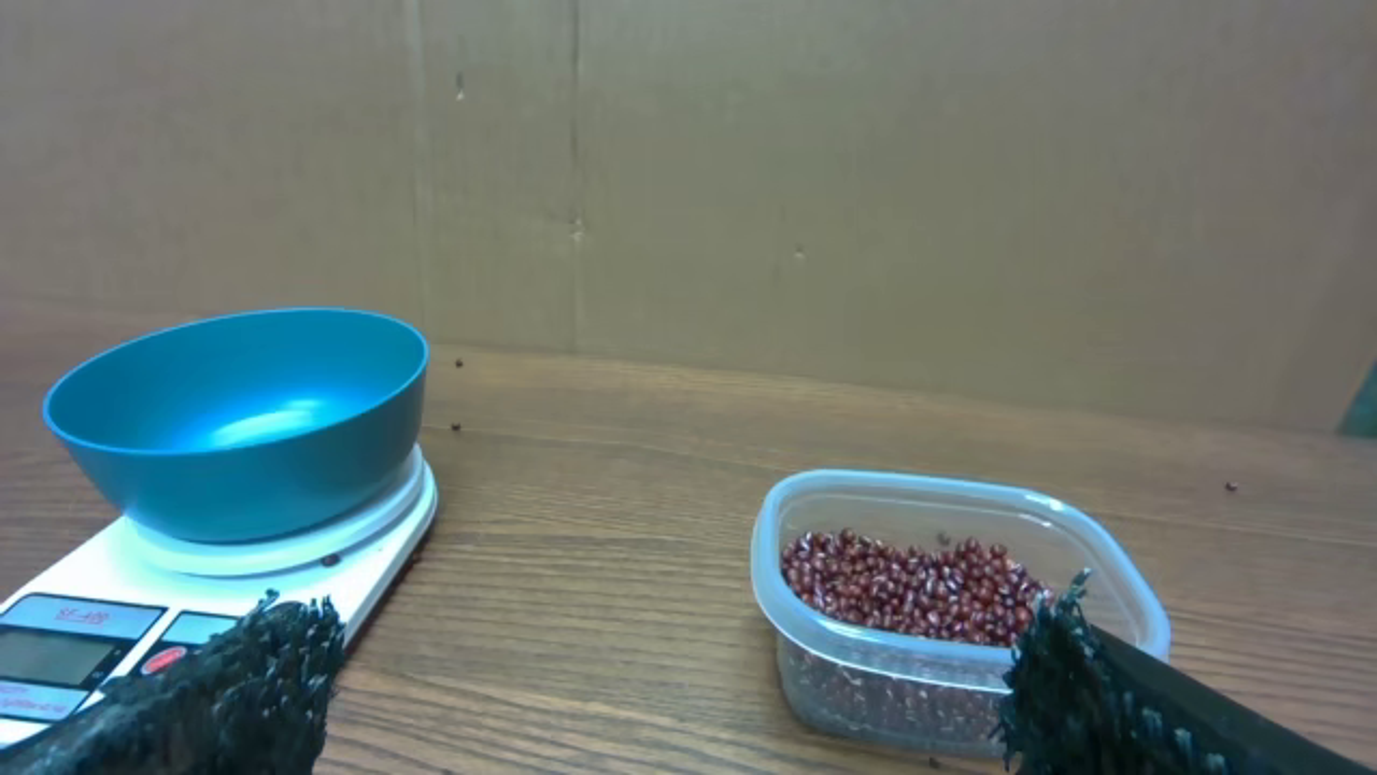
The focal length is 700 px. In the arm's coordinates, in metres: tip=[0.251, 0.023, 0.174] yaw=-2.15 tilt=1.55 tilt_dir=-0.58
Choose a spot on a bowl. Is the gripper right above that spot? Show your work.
Bowl: pixel (239, 420)
Where the gripper would land: below the image
Error right in the image ~ -0.257 m
Error up in the image ~ 0.288 m
Image right, in the arm's axes = (cos(yaw), sin(yaw)) = (cos(-2.15), sin(-2.15)) = (-0.547, -0.837)
Image up, in the arm's axes = (-sin(yaw), cos(yaw)) = (0.837, -0.547)
Move = error right * image right + error up * image up = -0.257 * (-0.547, -0.837) + 0.288 * (0.837, -0.547) = (0.382, 0.058) m
New position = tip + move = (0.251, 0.023) + (0.382, 0.058) = (0.633, 0.081) m
Distance to move = sqrt(0.382**2 + 0.058**2) = 0.386 m
Lined up (within 0.02 m)? 0.386 >= 0.02, so no
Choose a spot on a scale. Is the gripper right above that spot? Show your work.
Scale: pixel (130, 614)
Where the gripper would land: below the image
Error right in the image ~ -0.237 m
Error up in the image ~ 0.159 m
Image right, in the arm's axes = (cos(yaw), sin(yaw)) = (cos(-2.15), sin(-2.15)) = (-0.547, -0.837)
Image up, in the arm's axes = (-sin(yaw), cos(yaw)) = (0.837, -0.547)
Move = error right * image right + error up * image up = -0.237 * (-0.547, -0.837) + 0.159 * (0.837, -0.547) = (0.263, 0.111) m
New position = tip + move = (0.251, 0.023) + (0.263, 0.111) = (0.514, 0.134) m
Distance to move = sqrt(0.263**2 + 0.111**2) = 0.285 m
Lined up (within 0.02 m)? 0.285 >= 0.02, so no
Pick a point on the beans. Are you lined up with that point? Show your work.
Beans: pixel (915, 582)
Where the gripper would land: below the image
Error right in the image ~ 0.116 m
Error up in the image ~ 0.183 m
Image right, in the arm's axes = (cos(yaw), sin(yaw)) = (cos(-2.15), sin(-2.15)) = (-0.547, -0.837)
Image up, in the arm's axes = (-sin(yaw), cos(yaw)) = (0.837, -0.547)
Move = error right * image right + error up * image up = 0.116 * (-0.547, -0.837) + 0.183 * (0.837, -0.547) = (0.090, -0.197) m
New position = tip + move = (0.251, 0.023) + (0.090, -0.197) = (0.341, -0.174) m
Distance to move = sqrt(0.090**2 + (-0.197)**2) = 0.217 m
Lined up (within 0.02 m)? 0.217 >= 0.02, so no
